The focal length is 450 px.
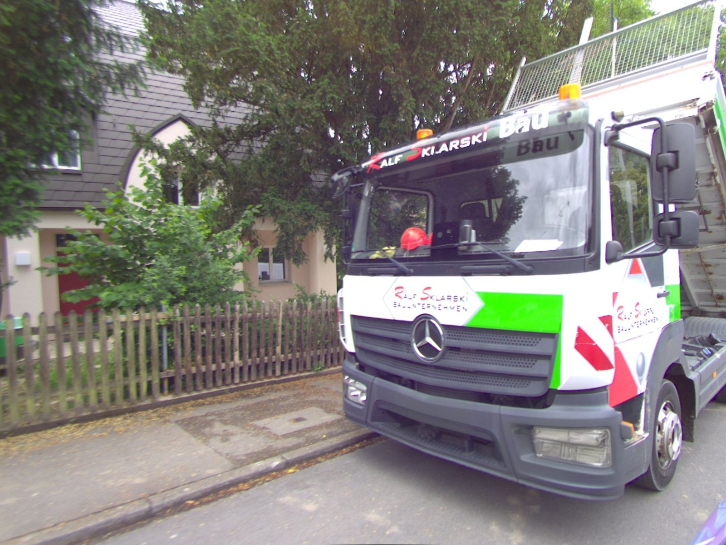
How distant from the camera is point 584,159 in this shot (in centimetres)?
373

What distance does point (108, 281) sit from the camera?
5879 mm

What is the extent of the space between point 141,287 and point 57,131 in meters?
1.71

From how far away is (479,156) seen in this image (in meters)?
3.15

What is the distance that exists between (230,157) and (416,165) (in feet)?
18.7

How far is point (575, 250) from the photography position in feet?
7.91

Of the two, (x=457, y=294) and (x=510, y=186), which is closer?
(x=457, y=294)

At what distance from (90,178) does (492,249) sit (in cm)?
1202

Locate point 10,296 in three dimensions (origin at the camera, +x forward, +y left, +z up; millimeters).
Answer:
(11026, 8270, -548)

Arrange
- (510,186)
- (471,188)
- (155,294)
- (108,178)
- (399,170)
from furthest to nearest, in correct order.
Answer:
1. (108,178)
2. (155,294)
3. (471,188)
4. (510,186)
5. (399,170)

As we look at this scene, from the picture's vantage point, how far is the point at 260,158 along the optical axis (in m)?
7.38

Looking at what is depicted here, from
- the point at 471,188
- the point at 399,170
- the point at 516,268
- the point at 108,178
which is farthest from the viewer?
the point at 108,178

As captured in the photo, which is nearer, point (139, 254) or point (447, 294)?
point (447, 294)

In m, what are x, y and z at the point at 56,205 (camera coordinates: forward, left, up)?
(11.28, 7.39, 1.55)

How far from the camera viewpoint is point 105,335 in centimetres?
554

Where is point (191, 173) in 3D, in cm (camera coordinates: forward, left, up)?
(760, 283, 158)

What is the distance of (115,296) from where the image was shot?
16.8 ft

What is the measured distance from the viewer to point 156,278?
4891 millimetres

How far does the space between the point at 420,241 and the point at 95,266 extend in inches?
181

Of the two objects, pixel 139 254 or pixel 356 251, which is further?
pixel 139 254

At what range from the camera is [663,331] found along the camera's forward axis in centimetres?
514

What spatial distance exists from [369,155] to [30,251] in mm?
10822

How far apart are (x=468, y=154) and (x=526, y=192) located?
41.3 inches
